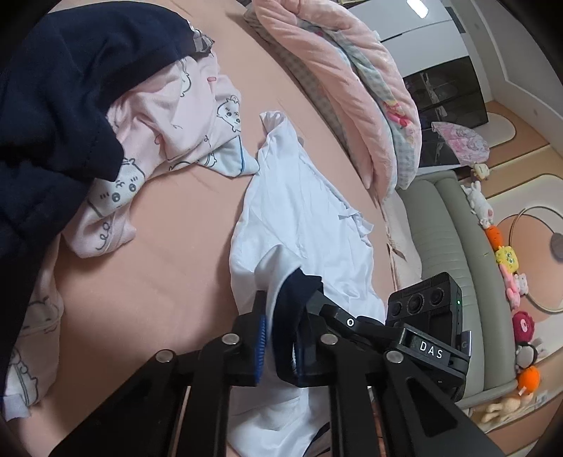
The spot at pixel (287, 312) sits 10 cm from the camera.
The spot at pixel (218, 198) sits 18 cm from the camera.
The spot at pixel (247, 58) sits 35 cm from the camera.
